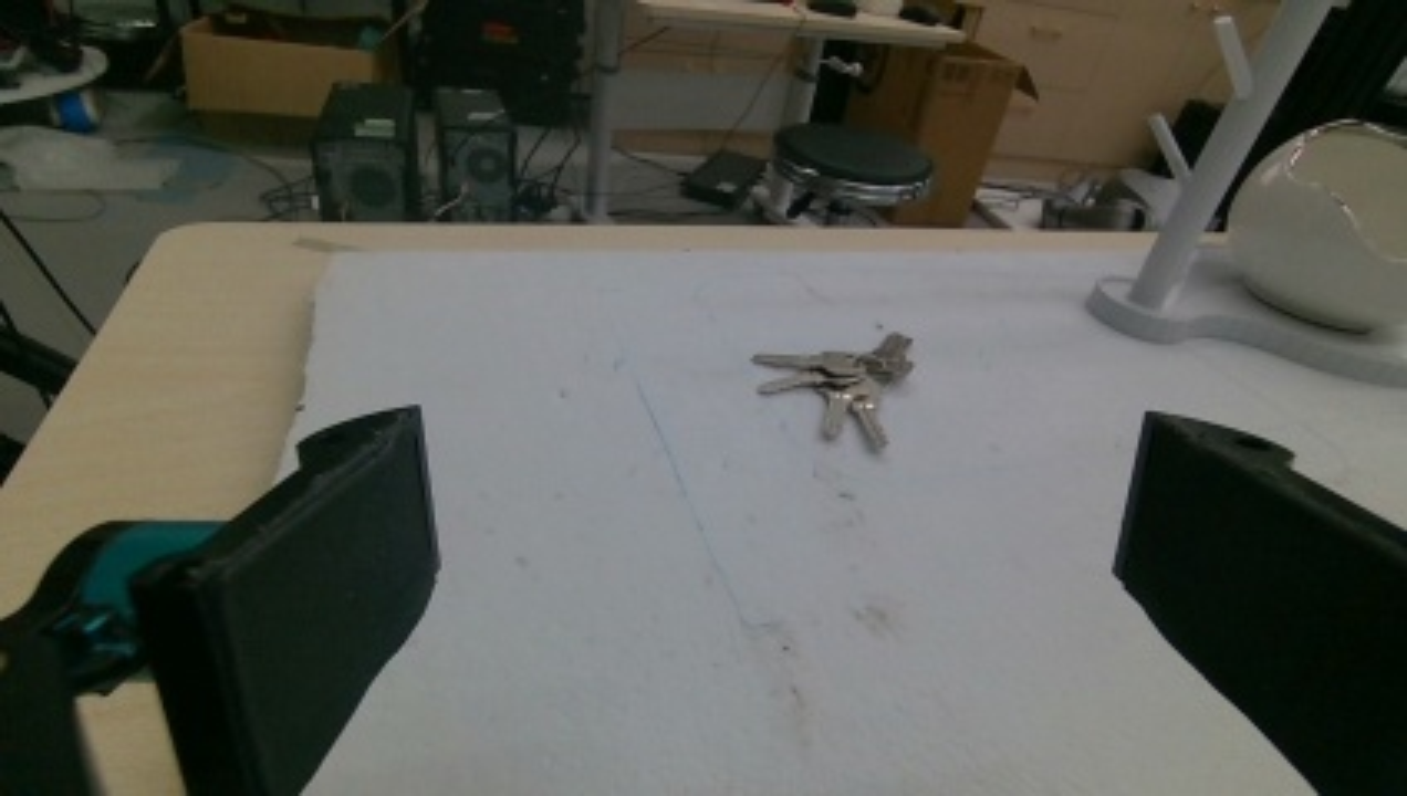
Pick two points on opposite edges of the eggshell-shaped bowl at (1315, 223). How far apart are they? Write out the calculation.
Physical size ≈ 12.1 cm
Edges: (1317, 131), (1317, 320)
Size in pixels = 320 − 131 = 189 px
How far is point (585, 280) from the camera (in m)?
0.38
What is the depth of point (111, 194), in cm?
176.5
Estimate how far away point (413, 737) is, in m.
0.18
